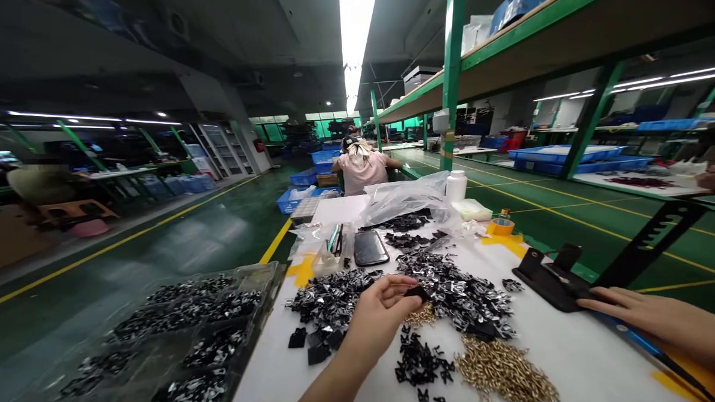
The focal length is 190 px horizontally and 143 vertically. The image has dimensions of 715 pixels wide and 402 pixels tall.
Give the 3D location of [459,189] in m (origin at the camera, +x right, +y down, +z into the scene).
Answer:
(0.361, -0.054, 0.641)

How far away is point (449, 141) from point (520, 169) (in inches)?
33.00

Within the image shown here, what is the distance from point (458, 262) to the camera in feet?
1.335

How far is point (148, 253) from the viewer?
86.88 inches

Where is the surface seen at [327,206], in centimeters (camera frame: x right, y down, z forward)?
(-13.2, 3.2, 88.2)

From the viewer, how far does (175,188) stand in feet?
13.056

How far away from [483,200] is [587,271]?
70.4 centimetres

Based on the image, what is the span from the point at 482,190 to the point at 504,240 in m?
0.645

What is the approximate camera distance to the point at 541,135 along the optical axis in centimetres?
474.4

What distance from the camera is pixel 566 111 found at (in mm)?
4590

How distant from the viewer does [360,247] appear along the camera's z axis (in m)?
0.598

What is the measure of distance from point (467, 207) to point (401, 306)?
0.526 metres

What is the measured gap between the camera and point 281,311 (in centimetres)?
35.9

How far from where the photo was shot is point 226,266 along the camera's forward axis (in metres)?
1.642

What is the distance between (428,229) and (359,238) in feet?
0.733

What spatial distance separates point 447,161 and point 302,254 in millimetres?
734

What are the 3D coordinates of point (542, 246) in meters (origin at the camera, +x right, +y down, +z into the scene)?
(0.496, 0.163, 0.463)

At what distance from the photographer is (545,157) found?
1.042m
